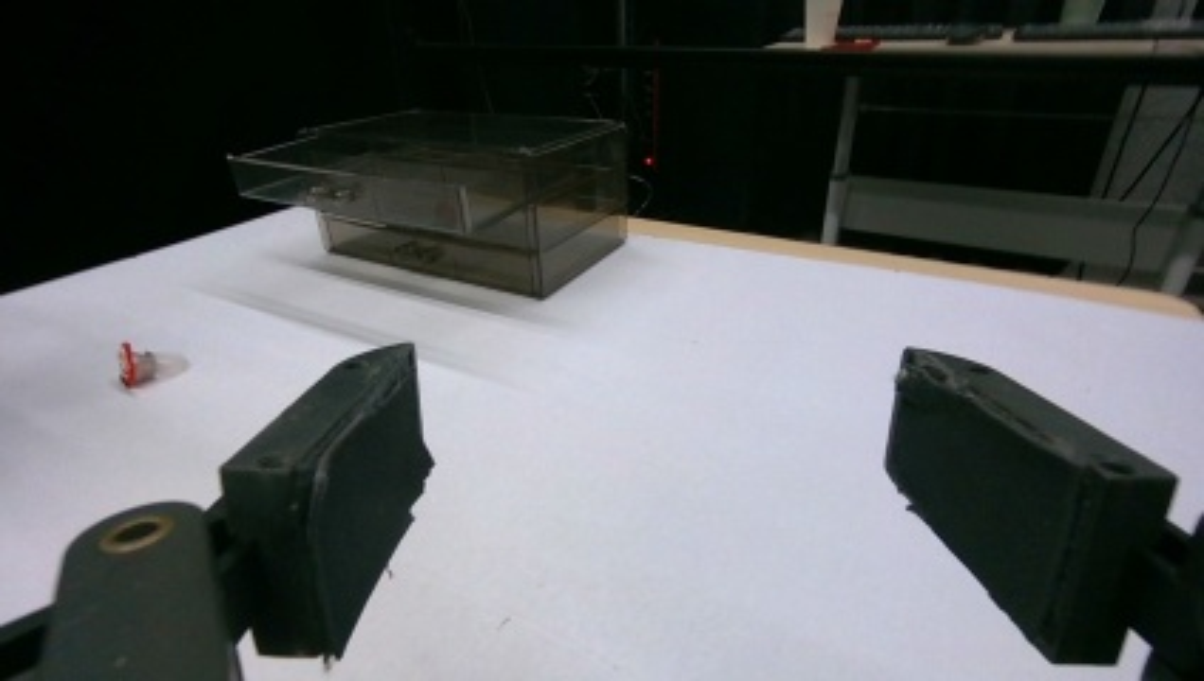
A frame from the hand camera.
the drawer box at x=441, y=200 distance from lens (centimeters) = 36.6
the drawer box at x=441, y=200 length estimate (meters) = 0.290
